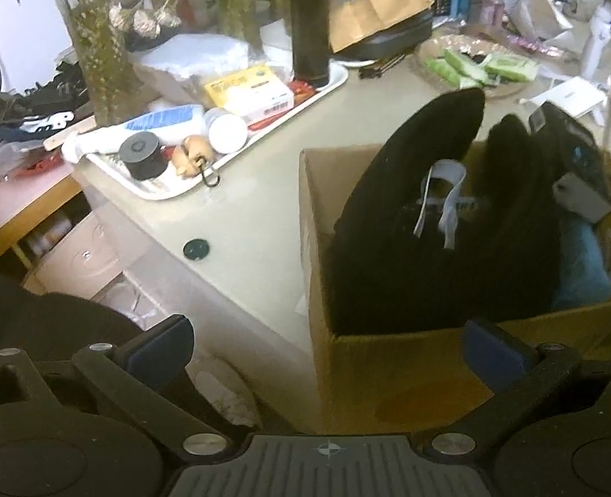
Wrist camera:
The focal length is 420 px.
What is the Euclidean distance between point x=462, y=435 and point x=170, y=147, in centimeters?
58.7
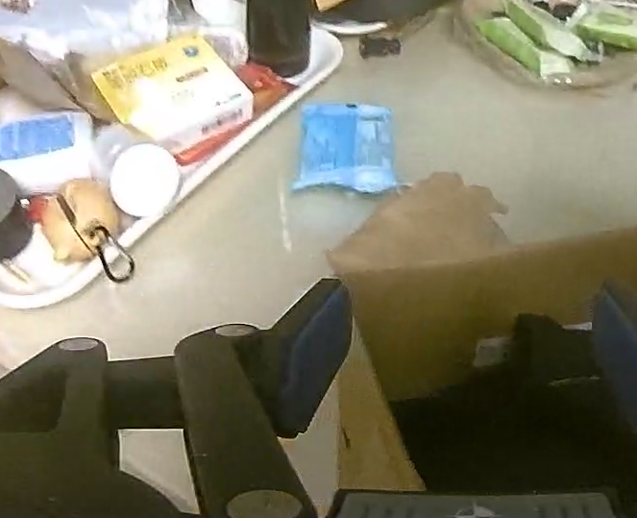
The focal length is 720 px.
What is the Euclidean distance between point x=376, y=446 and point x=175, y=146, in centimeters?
38.9
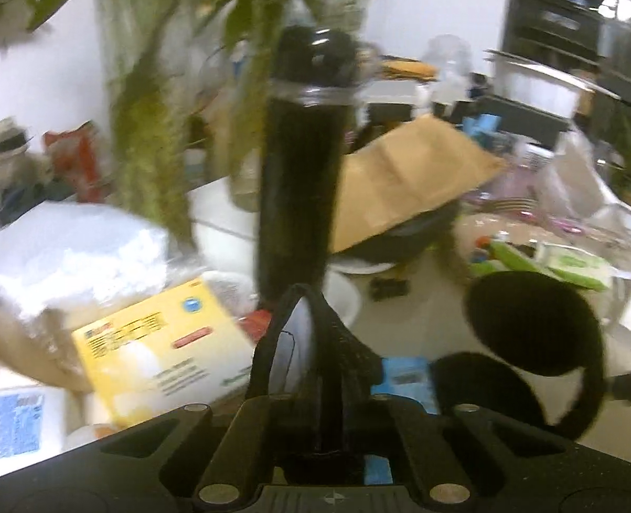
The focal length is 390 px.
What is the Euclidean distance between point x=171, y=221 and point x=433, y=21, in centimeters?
127.8
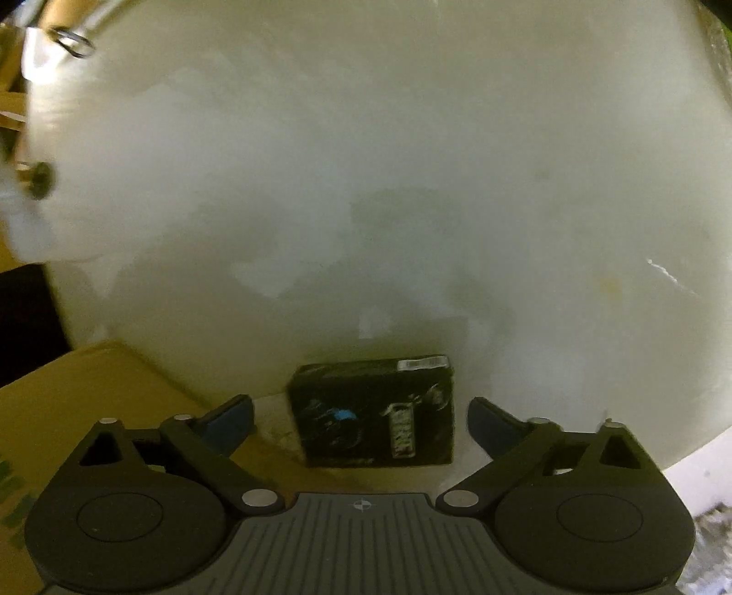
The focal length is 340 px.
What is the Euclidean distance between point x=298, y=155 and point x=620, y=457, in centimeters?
16.2
